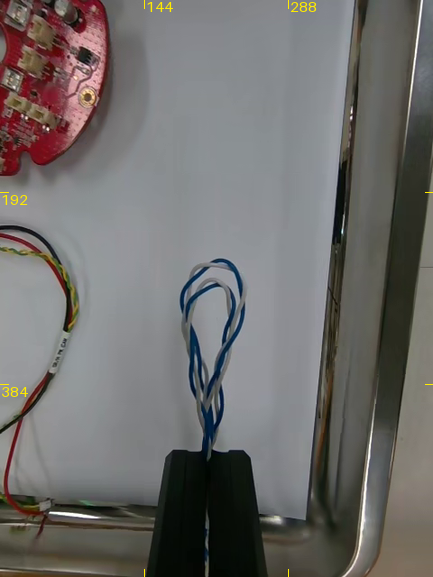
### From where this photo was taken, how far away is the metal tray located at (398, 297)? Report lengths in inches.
Around 5.2 inches.

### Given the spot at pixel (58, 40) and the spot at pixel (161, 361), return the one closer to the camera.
The spot at pixel (58, 40).

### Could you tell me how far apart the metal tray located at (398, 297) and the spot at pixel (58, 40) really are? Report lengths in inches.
Around 6.4 inches.

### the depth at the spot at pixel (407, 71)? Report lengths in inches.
Around 4.6 inches.

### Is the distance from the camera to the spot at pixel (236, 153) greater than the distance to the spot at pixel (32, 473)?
No.

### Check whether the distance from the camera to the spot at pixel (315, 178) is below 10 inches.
Yes.

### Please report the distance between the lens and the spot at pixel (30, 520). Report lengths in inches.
Around 7.8 inches.

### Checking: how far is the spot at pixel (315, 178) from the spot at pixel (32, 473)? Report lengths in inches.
Around 8.5 inches.

